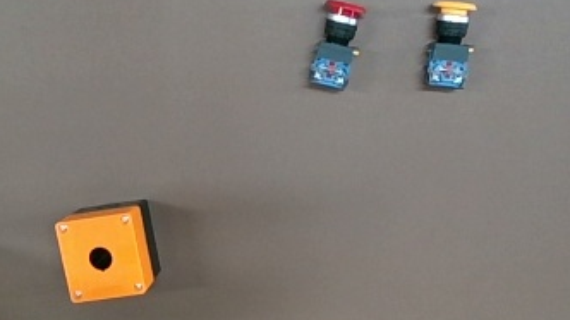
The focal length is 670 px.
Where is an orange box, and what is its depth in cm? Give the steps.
Pixel: (107, 241)
Edges: (62, 260), (153, 244)
Size in the image = √((153 − 62)² + (260 − 244)²) = 92 px
Real size ≈ 8.3 cm
Depth = focal length × real size / size in the image = 670 × 8.3 / 92 = 60.4 cm
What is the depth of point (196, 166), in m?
0.652
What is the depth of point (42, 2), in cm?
63.0
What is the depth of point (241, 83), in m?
0.637
